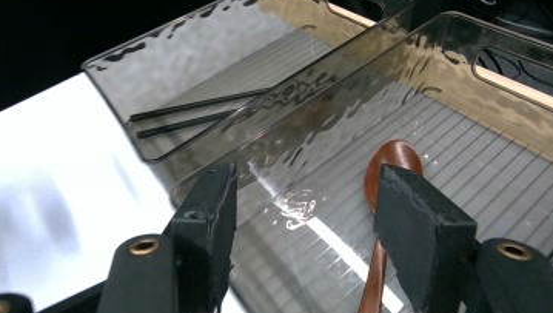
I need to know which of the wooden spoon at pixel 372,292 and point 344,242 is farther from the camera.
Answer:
point 344,242
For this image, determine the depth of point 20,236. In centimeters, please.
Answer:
Close to 28.3 centimeters.
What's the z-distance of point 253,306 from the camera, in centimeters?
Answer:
It's roughly 21.8 centimeters from the lens.
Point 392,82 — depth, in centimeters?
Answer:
28.1 centimeters from the camera.
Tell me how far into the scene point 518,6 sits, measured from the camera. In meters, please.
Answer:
Estimated at 1.436 meters.
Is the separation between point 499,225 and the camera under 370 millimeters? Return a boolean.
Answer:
true
